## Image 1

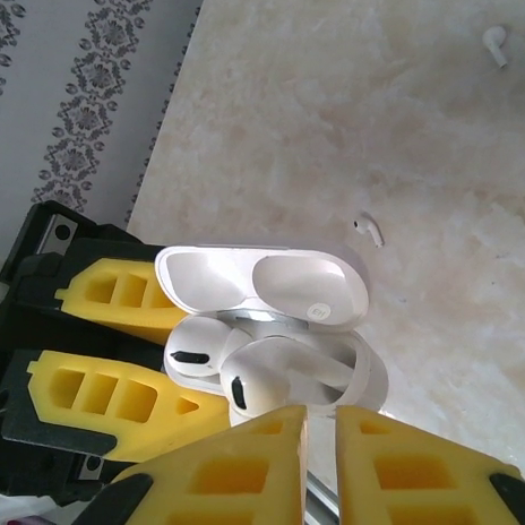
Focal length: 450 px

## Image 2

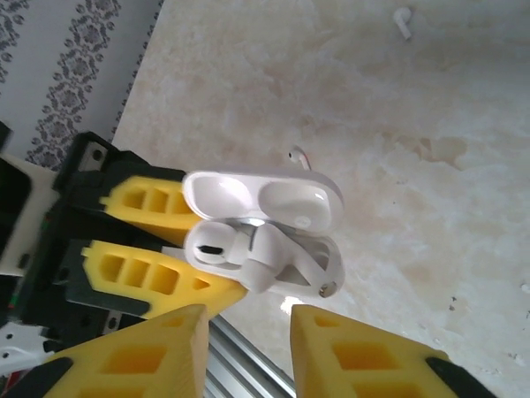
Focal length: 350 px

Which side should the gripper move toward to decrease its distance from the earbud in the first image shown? right
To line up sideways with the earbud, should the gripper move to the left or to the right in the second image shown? right
